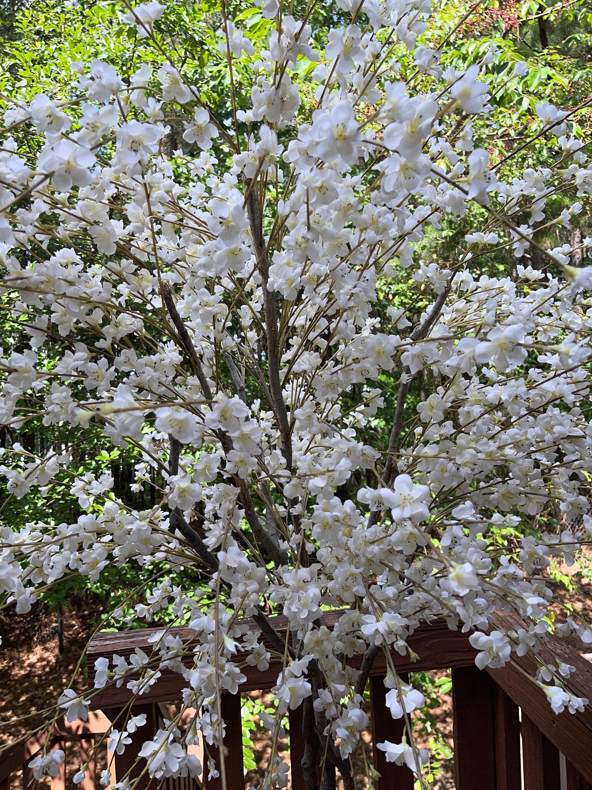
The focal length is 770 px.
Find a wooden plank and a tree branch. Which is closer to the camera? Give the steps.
Wooden plank: pixel (171, 685), depth ≈ 125.1 cm
Tree branch: pixel (268, 323), depth ≈ 101.7 cm
Compare the depths: 101.7 < 125.1
Closer: tree branch
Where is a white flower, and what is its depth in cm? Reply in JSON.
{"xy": [336, 133], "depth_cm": 73.3}
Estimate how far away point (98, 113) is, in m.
0.81
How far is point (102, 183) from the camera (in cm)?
94.0
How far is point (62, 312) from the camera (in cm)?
94.8
